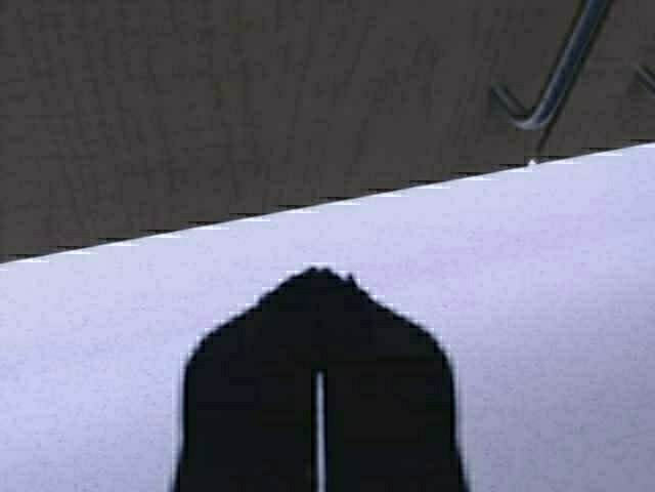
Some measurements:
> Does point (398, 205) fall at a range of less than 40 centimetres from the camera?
no
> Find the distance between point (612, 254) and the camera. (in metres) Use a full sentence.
Relative to the camera, point (612, 254) sits at a depth of 0.694 metres.
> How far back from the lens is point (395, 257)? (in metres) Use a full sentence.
The camera sees point (395, 257) at a depth of 0.659 metres.
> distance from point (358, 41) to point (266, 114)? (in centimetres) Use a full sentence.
Point (358, 41) and point (266, 114) sit about 3.7 centimetres from each other.
